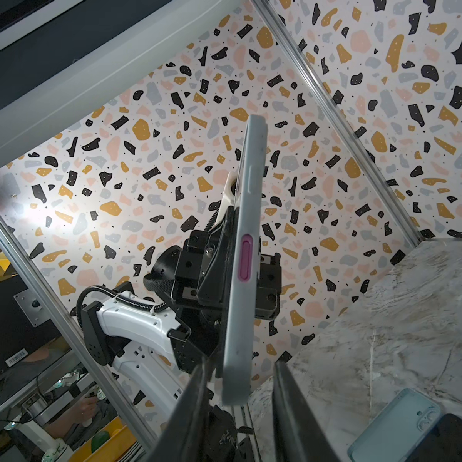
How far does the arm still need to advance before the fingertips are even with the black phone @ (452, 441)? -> Approximately 12.2cm.
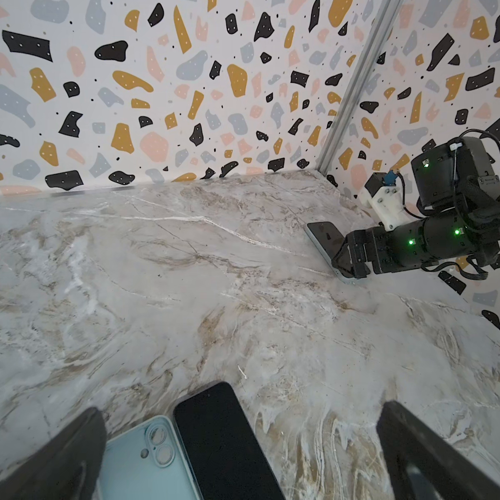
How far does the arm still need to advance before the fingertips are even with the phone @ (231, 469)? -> Approximately 10.2cm.
